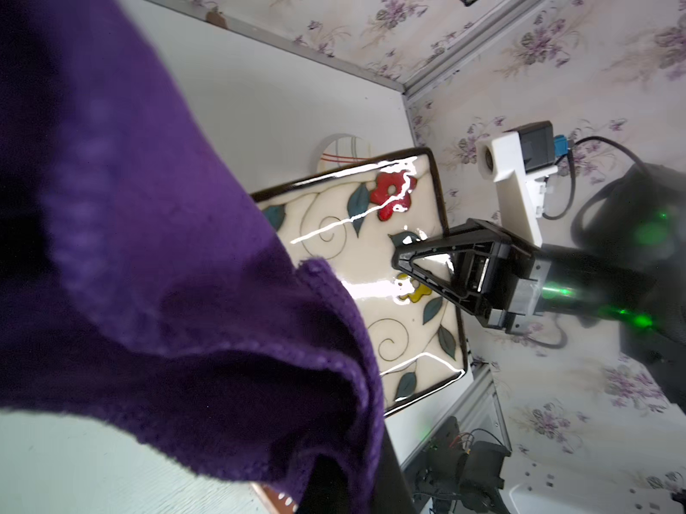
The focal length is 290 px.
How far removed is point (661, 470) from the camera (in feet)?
1.778

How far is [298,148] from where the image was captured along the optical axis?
18.98 inches

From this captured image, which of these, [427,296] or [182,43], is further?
[182,43]

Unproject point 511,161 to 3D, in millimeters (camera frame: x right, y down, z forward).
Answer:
(122, -65, 201)

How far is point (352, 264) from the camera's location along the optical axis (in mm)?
228

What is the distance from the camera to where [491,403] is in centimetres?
73.6

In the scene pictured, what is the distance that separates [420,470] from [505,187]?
1.666 ft

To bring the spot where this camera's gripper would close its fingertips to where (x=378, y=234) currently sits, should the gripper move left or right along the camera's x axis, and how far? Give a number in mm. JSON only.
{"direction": "right", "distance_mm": 23}

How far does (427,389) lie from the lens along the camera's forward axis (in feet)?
0.882

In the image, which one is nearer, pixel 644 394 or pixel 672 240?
pixel 672 240

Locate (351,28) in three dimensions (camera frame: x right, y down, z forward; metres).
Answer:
(0.019, -0.413, 0.553)

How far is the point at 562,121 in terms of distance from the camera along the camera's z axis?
57.5 centimetres

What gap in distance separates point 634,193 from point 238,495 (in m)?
0.460

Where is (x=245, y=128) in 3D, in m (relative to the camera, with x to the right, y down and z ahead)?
(-0.141, -0.176, 0.428)

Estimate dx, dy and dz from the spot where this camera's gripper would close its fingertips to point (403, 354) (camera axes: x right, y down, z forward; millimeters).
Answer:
(49, 32, 161)

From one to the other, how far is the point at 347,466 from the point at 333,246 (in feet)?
0.534

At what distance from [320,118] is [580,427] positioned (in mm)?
846

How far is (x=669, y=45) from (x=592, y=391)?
0.633 meters

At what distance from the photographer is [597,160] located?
544mm

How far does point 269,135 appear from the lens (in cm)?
45.3

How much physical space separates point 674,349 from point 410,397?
0.197 m

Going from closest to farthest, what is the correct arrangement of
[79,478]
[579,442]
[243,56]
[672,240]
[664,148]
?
[672,240] < [79,478] < [243,56] < [664,148] < [579,442]

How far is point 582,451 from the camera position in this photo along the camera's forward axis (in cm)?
63.9

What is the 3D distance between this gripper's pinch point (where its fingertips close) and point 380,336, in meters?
0.156

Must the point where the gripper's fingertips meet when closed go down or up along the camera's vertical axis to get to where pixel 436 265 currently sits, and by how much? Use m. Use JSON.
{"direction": "up", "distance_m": 0.043}

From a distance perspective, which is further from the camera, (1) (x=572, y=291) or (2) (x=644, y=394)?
(2) (x=644, y=394)

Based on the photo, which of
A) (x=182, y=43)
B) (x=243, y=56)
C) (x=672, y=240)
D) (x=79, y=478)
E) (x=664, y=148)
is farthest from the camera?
(x=664, y=148)
